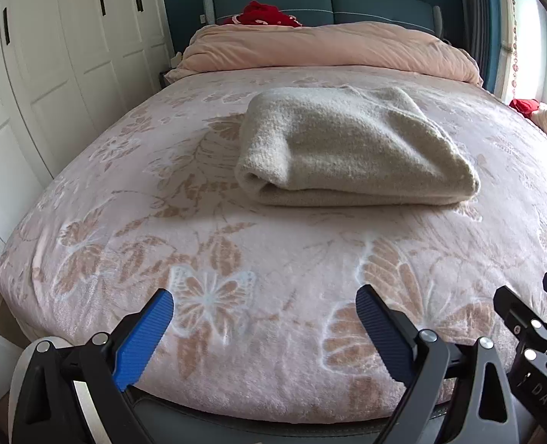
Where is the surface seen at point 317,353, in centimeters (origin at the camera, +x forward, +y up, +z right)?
(12.4, -7.9, 2.7)

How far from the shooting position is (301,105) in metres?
0.203

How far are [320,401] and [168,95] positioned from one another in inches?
32.91

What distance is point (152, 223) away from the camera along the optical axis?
209 millimetres

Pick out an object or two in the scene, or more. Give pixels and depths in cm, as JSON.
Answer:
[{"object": "folded cream garment", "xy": [351, 151], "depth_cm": 18.6}, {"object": "pink butterfly blanket", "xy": [226, 262], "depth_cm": 17.2}]

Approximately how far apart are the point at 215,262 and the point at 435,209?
21.1 centimetres

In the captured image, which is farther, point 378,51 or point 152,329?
point 378,51

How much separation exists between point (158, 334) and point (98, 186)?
1.015 ft

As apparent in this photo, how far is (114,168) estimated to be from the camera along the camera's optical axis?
316 mm

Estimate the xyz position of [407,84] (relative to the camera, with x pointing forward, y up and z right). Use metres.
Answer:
(0.617, 0.475, 0.470)

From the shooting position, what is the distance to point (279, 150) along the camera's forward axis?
0.630 feet

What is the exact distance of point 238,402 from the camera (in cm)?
10.7

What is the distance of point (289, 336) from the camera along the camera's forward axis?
132 mm

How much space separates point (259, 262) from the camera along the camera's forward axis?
17.2cm

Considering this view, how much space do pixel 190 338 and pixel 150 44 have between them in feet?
6.784

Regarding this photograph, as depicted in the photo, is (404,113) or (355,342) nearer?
(355,342)

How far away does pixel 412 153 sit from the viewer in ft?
0.578

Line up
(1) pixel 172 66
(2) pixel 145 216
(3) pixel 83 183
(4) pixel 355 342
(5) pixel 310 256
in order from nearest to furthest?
1. (4) pixel 355 342
2. (5) pixel 310 256
3. (2) pixel 145 216
4. (3) pixel 83 183
5. (1) pixel 172 66
